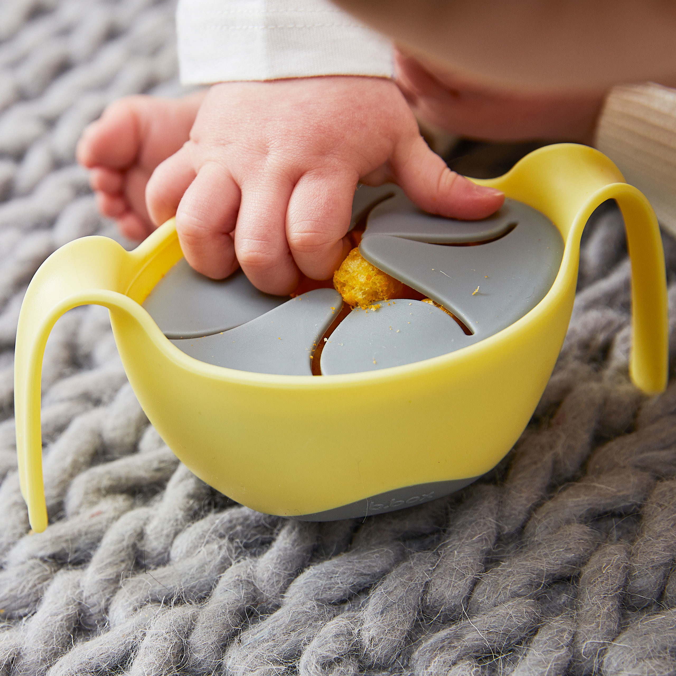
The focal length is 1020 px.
the yellow handle near [49, 303] overall length	8 cm
camera depth of the yellow snack puff near [364, 282]	28 cm
